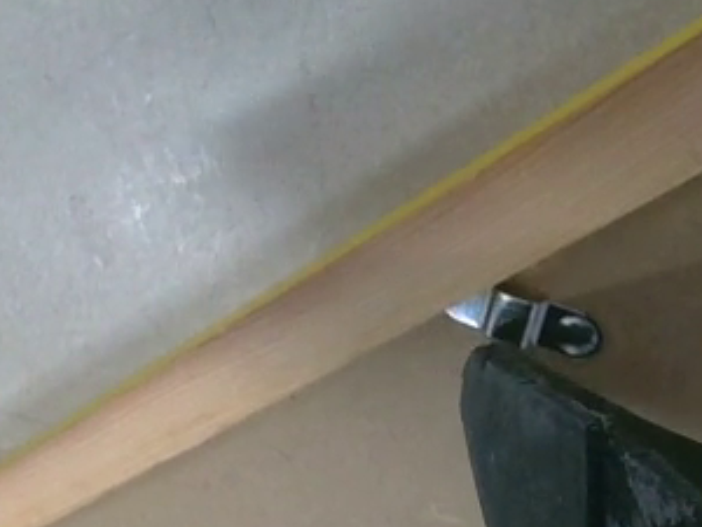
Taking 500 millimetres as the threshold, is pixel <80, 523> beyond it from the camera?
A: Yes
B: No
Answer:
B
How much more depth does pixel <632, 172> have than pixel <656, 474>?
A: 161 millimetres
B: 51 millimetres
C: 110 millimetres
D: 75 millimetres
Answer:
B
How much more remote from the camera is pixel <57, 364> than pixel <431, 137>?
A: 5 millimetres
B: 11 millimetres
C: 45 millimetres
D: 22 millimetres
Answer:
C
From where this photo was taken, how far away is pixel <427, 471>?
A: 339 millimetres
B: 622 millimetres
C: 185 millimetres
D: 1139 millimetres
Answer:
C
